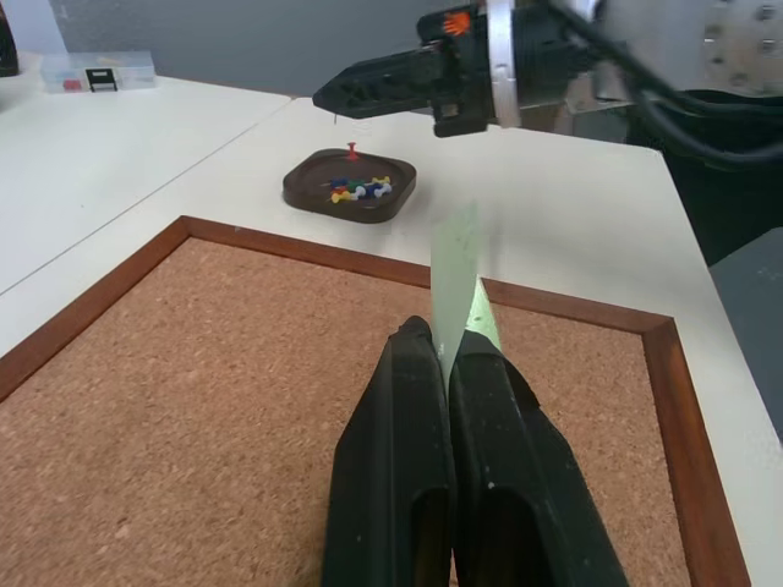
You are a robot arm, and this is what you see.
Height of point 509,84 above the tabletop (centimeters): 10.9
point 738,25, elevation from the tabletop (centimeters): 14.3
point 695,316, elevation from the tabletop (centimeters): 0.0
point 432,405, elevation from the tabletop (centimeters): 11.1
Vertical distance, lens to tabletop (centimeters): 16.3
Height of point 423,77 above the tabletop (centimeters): 10.6
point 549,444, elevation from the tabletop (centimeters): 10.9
